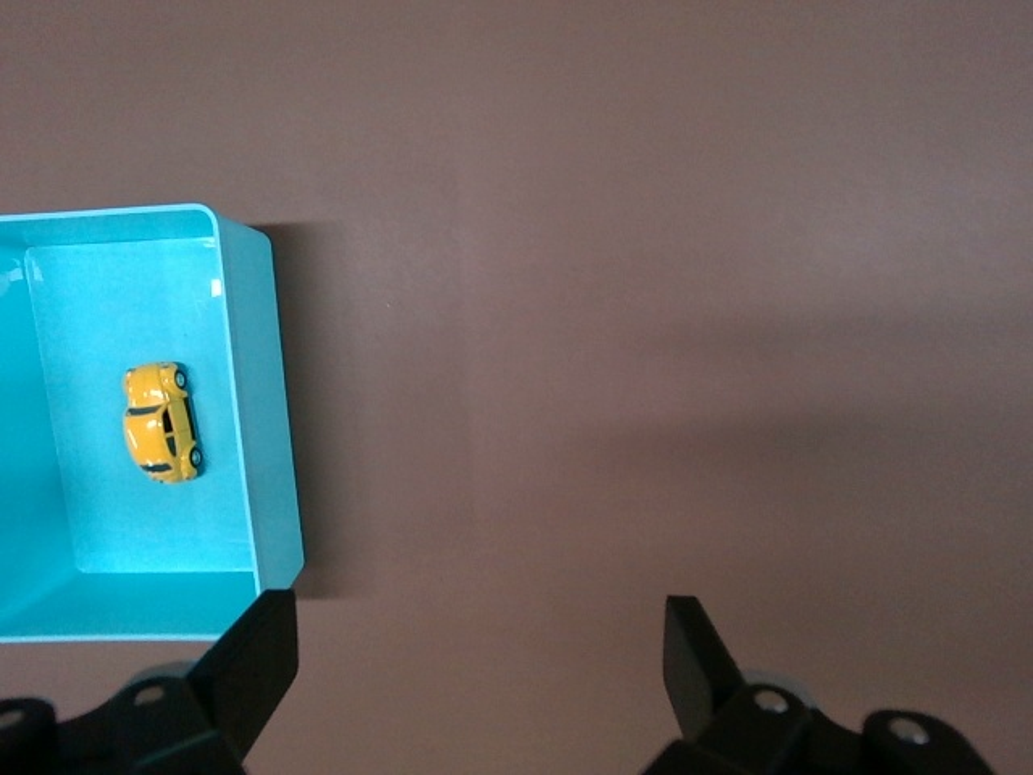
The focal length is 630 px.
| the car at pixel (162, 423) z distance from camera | 20.4 in. |
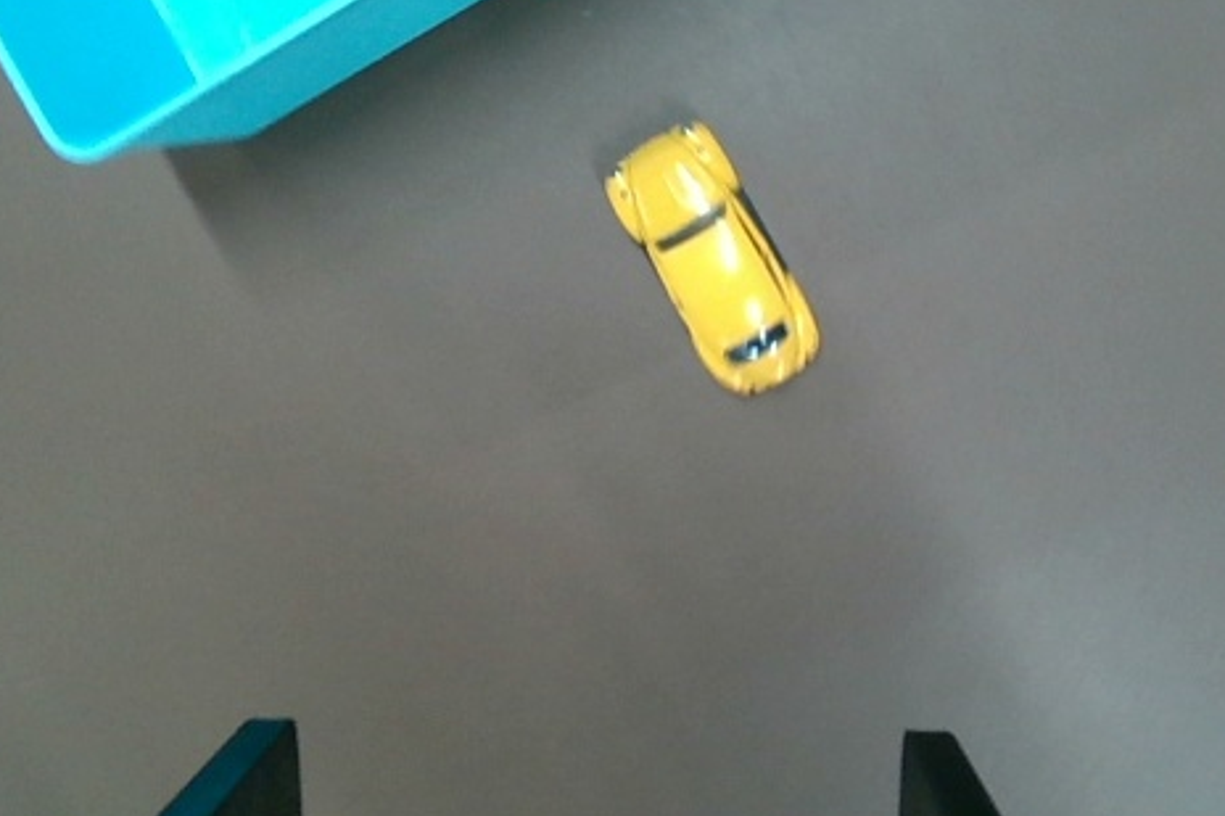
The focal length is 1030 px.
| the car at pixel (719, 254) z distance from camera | 15.0 in. |
